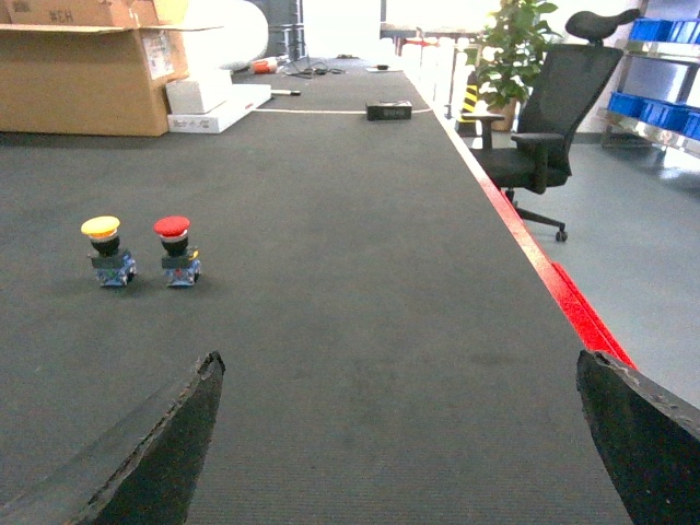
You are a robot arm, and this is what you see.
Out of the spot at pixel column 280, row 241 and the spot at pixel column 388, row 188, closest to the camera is the spot at pixel column 280, row 241.
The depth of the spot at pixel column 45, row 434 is 34 cm.
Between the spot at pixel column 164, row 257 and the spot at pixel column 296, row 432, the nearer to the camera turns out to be the spot at pixel column 296, row 432.
